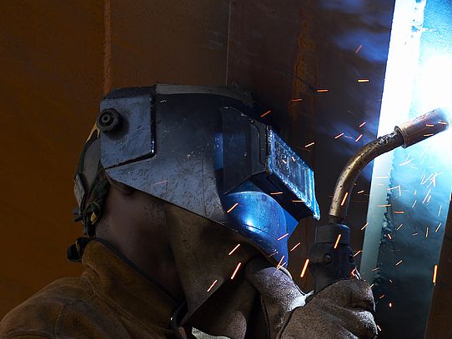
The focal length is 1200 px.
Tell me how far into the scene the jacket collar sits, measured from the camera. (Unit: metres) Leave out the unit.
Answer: 1.31
